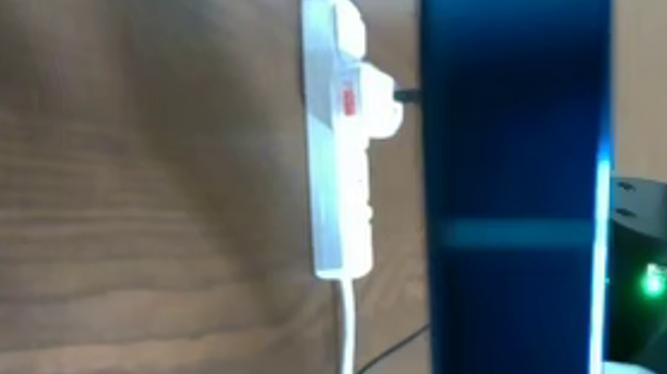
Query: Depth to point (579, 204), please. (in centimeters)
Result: ~4.7 centimeters
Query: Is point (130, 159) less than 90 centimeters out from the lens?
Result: yes
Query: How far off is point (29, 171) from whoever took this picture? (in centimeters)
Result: ~34.2 centimeters
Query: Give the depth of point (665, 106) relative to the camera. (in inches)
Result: ~35.4 inches
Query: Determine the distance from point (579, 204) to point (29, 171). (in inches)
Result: ~12.7 inches
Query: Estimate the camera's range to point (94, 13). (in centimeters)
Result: ~38.6 centimeters
